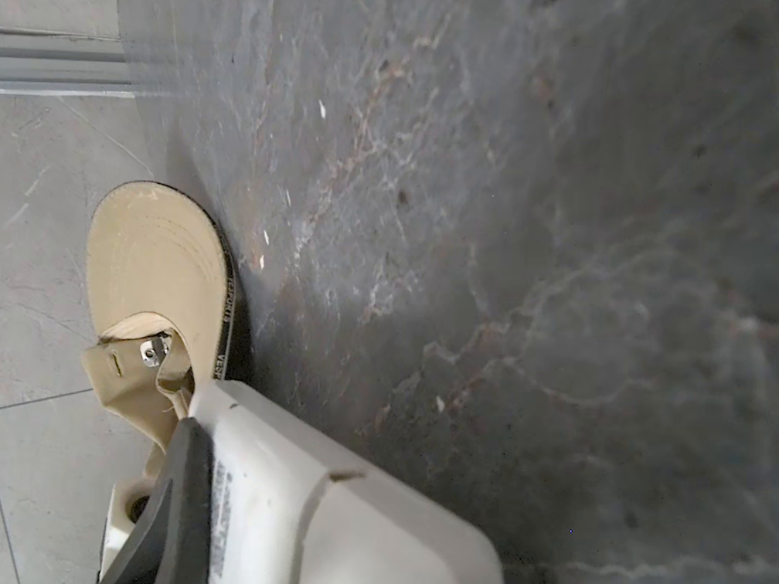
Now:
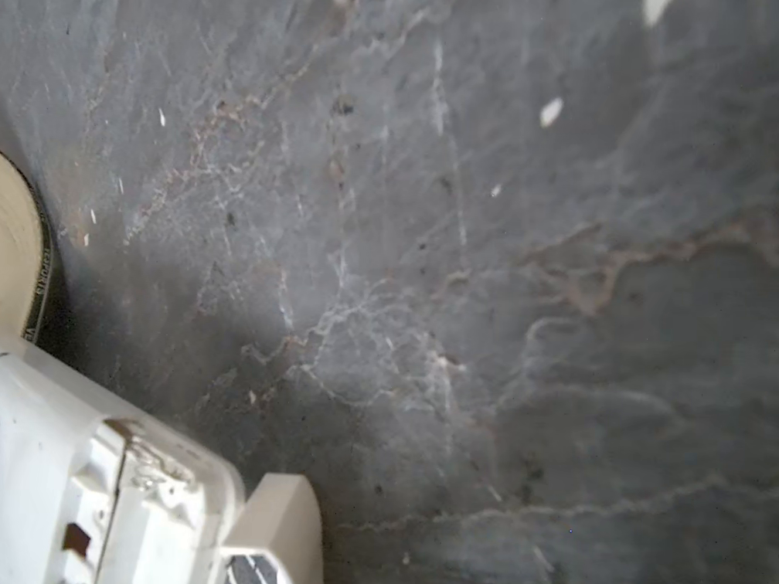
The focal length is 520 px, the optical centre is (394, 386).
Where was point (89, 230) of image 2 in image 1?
[263, 252]
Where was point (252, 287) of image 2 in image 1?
[432, 273]
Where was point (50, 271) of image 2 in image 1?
[234, 299]
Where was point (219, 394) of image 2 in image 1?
[401, 403]
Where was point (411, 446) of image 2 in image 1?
[688, 457]
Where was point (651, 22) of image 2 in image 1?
out of view
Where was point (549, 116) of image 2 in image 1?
out of view
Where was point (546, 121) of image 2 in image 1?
out of view
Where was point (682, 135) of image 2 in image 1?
out of view
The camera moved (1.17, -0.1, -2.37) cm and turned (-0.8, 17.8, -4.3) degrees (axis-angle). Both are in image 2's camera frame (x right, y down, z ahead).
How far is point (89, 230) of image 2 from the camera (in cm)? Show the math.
In image 1: (263, 252)
Lens distortion: small, but non-square pixels can throw off triangulation
Depth ~ 20.5 cm
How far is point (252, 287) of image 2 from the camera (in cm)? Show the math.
In image 1: (432, 273)
Lens distortion: small
Without the rotation = (432, 273) rotated by (0.8, -17.8, 4.3) degrees = (277, 260)
Parallax in y = 260 - 287 = -27 px
Pixels from centre = 260 - 386 = -126 px
Depth = (focal length * move down - pixels from centre * move ahead) / parallax = (520 * (-0.1) - (-126) * (-2.37)) / (-27) = (-52 - 298.62) / (-27) = -350.62 / (-27) = 13.0 cm
